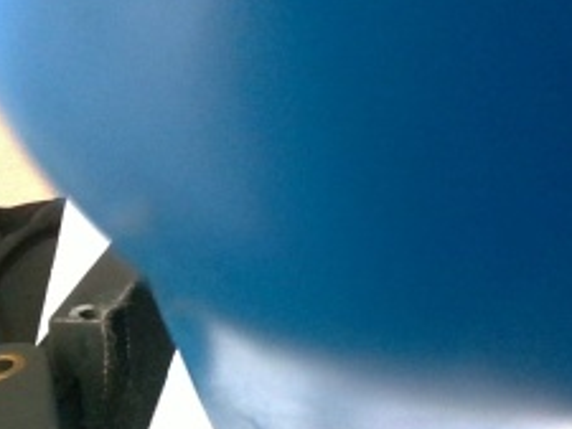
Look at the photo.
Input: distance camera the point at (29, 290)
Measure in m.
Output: 0.301 m
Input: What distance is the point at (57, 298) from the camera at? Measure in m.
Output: 0.183 m
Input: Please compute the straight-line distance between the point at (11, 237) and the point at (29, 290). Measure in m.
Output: 0.041 m
